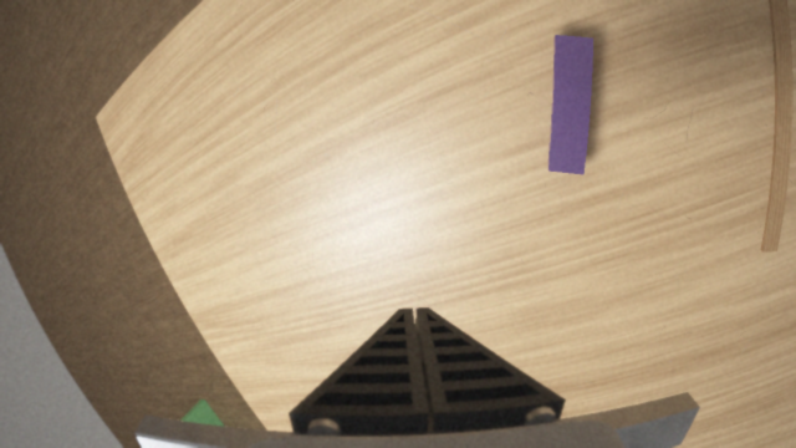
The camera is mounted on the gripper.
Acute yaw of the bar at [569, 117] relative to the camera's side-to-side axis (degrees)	89
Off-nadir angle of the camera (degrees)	29
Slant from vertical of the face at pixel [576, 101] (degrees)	90
